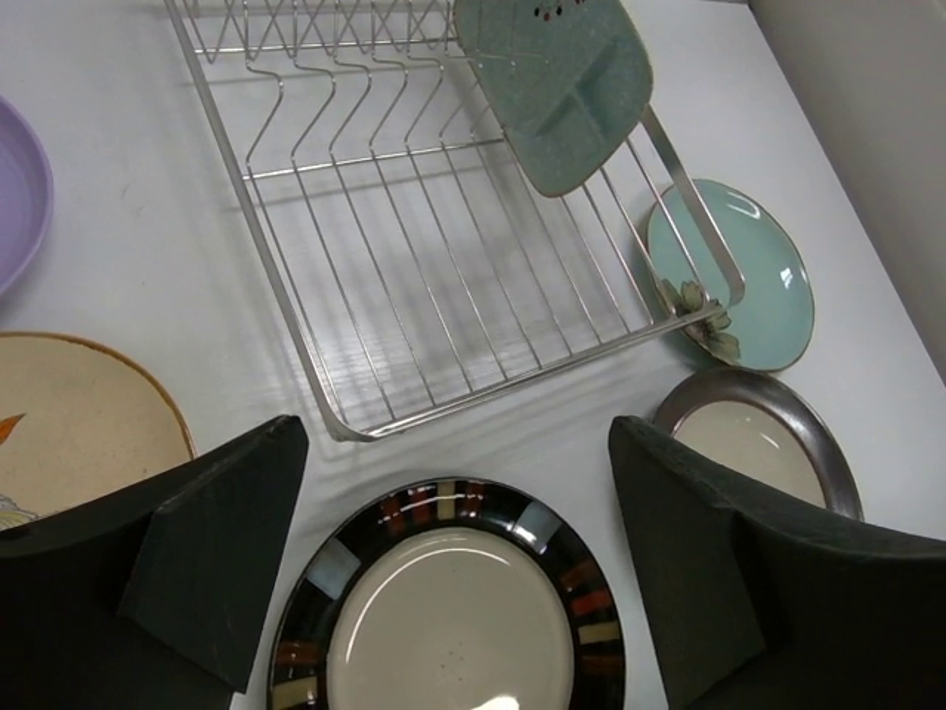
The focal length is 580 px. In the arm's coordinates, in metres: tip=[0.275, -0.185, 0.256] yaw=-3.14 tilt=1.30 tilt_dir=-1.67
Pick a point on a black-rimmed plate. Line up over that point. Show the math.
Black-rimmed plate: at (453, 614)
Spot straight below the gripper: (337, 527)
Gap right in the picture ≈ 0.078 m
Gap up in the picture ≈ -0.049 m
Picture right, in the arm's axes = (cos(yaw), sin(yaw)) = (cos(-3.14), sin(-3.14)) = (-1.000, -0.002)
Picture up, in the arm's axes = (-sin(yaw), cos(yaw)) = (0.002, -1.000)
Move = gap right × picture right + gap up × picture up = 0.078 × (-1.000, -0.002) + (-0.049) × (0.002, -1.000) = (-0.078, 0.049) m
New position = tip + move = (0.275, -0.185) + (-0.078, 0.049) = (0.197, -0.136) m
Length of the move = √((-0.078)² + 0.049²) = 0.092 m
Already lined up (within 0.02 m)? 0.092 ≥ 0.02, so no
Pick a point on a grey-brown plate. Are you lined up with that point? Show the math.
Grey-brown plate: at (761, 435)
Spot straight below the gripper: (337, 527)
Gap right in the picture ≈ 0.353 m
Gap up in the picture ≈ 0.089 m
Picture right, in the arm's axes = (cos(yaw), sin(yaw)) = (cos(-3.14), sin(-3.14)) = (-1.000, -0.002)
Picture up, in the arm's axes = (-sin(yaw), cos(yaw)) = (0.002, -1.000)
Move = gap right × picture right + gap up × picture up = 0.353 × (-1.000, -0.002) + 0.089 × (0.002, -1.000) = (-0.353, -0.090) m
New position = tip + move = (0.275, -0.185) + (-0.353, -0.090) = (-0.078, -0.275) m
Length of the move = √((-0.353)² + (-0.090)²) = 0.364 m
Lined up (within 0.02 m)? 0.364 ≥ 0.02, so no
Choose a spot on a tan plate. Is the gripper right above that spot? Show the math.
Tan plate: at (65, 420)
Spot straight below the gripper: (337, 527)
Gap right in the picture ≈ -0.155 m
Gap up in the picture ≈ 0.053 m
Picture right, in the arm's axes = (cos(yaw), sin(yaw)) = (cos(-3.14), sin(-3.14)) = (-1.000, -0.002)
Picture up, in the arm's axes = (-sin(yaw), cos(yaw)) = (0.002, -1.000)
Move = gap right × picture right + gap up × picture up = -0.155 × (-1.000, -0.002) + 0.053 × (0.002, -1.000) = (0.155, -0.053) m
New position = tip + move = (0.275, -0.185) + (0.155, -0.053) = (0.430, -0.238) m
Length of the move = √(0.155² + (-0.053)²) = 0.164 m
Lined up (within 0.02 m)? 0.164 ≥ 0.02, so no
